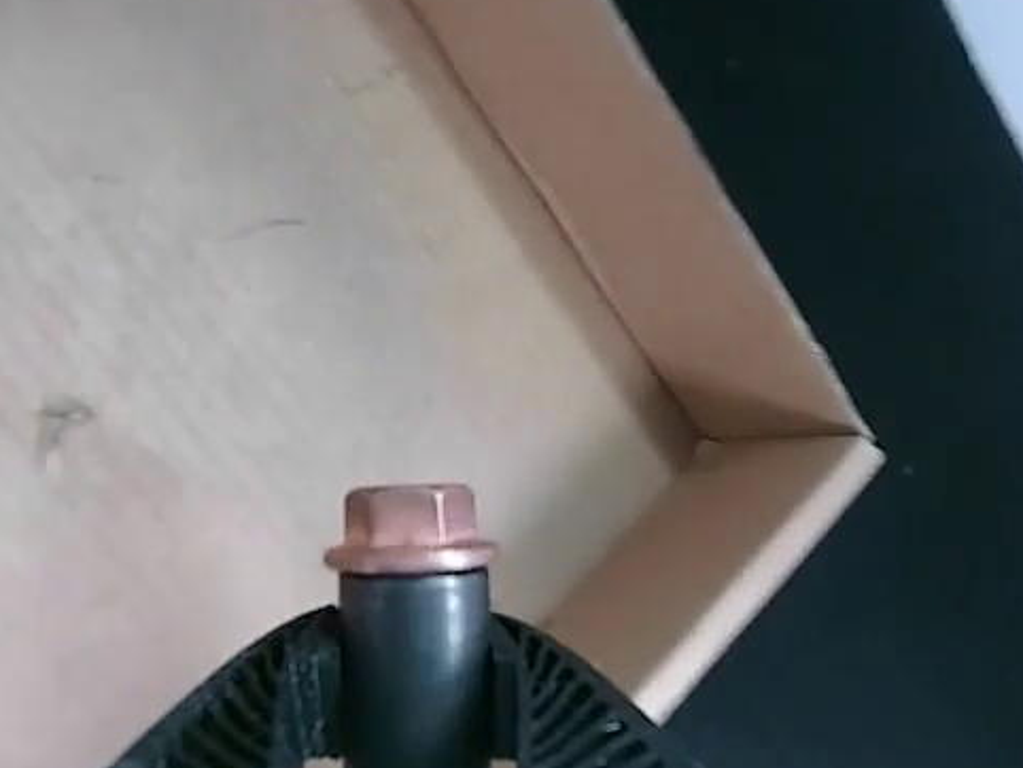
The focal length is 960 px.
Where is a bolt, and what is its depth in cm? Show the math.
Position in the image: (408, 525)
Edge pixels: (407, 484), (411, 571)
Apparent size = √((411 − 407)² + (571 − 484)²) = 87 px
Physical size ≈ 1.0 cm
Depth = focal length × physical size / apparent size = 960 × 1.0 / 87 = 11.0 cm
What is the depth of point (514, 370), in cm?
18.6
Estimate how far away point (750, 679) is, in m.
0.219
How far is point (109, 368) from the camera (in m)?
0.153
